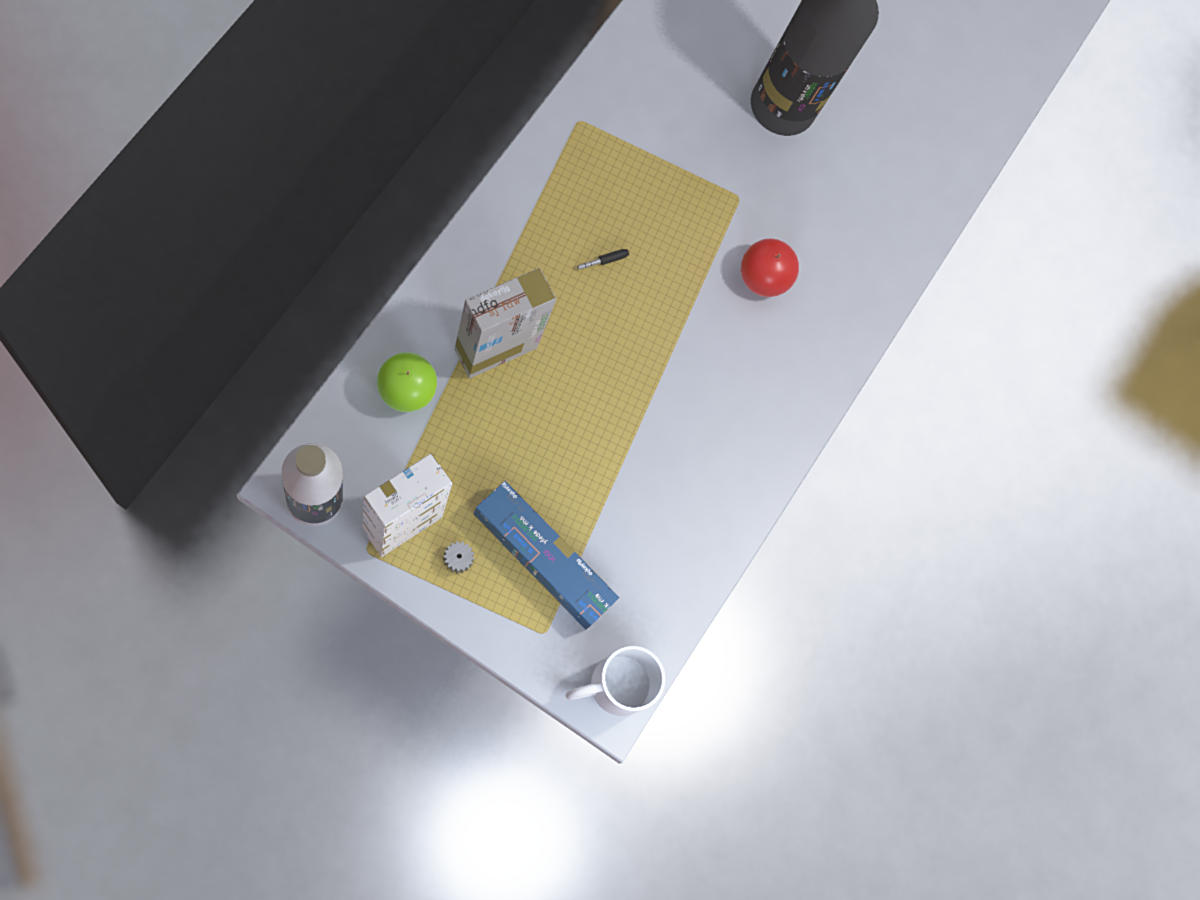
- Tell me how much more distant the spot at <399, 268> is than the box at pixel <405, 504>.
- About 3.8 feet further away.
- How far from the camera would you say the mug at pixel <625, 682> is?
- 5.5 feet or so.
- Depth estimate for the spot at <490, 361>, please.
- About 5.6 feet from the camera.
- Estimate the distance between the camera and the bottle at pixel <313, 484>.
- Estimated at 5.0 feet.
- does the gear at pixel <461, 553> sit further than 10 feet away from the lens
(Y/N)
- N.
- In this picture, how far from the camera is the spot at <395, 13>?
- I'd say 7.0 feet.
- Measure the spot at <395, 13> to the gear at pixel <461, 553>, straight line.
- roughly 2.9 feet
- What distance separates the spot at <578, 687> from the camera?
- Roughly 5.3 feet.
